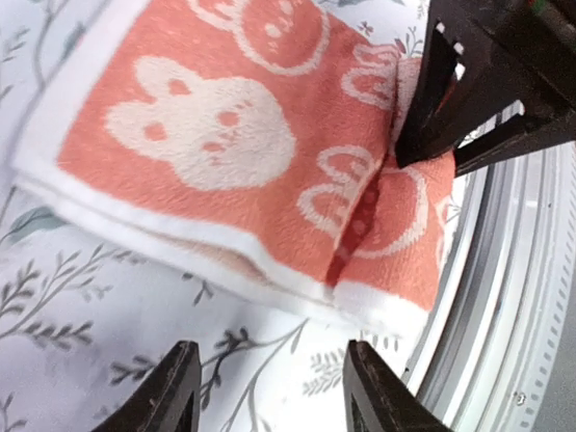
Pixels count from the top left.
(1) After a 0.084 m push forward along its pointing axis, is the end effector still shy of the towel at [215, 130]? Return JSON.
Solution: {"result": false}
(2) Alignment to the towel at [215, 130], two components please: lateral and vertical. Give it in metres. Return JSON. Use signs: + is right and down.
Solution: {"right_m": -0.021, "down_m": -0.047}
